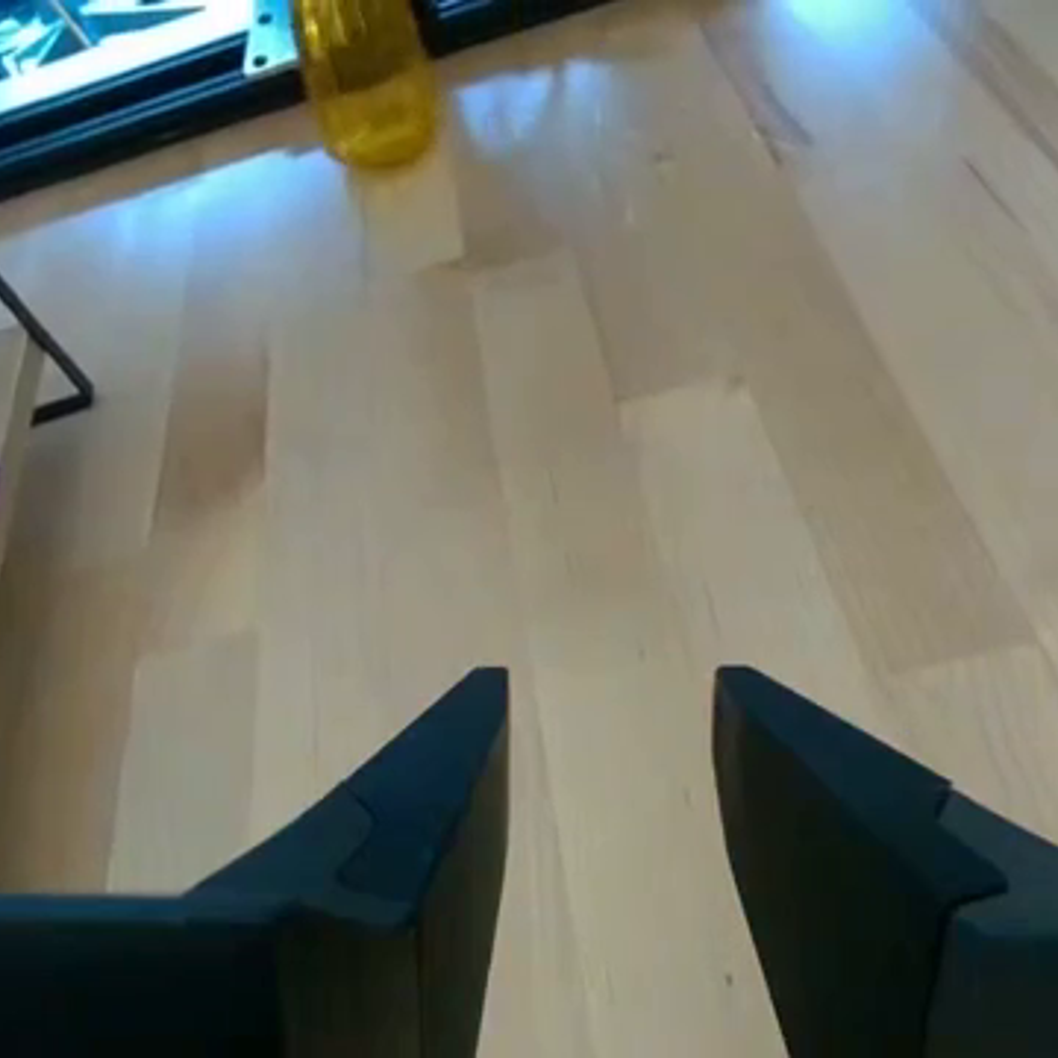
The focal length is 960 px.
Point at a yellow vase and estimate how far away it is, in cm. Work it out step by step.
Location: (357, 104)
Opposite edges: (309, 91), (426, 62)
Apparent size = sqrt((426 - 309)^2 + (91 - 62)^2) = 121 px
Physical size: about 6.4 cm
Distance from the camera = focal length * physical size / apparent size = 960 * 6.4 / 121 = 50.8 cm
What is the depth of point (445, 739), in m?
0.084
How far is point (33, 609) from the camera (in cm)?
36.2
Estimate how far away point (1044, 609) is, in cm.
26.6
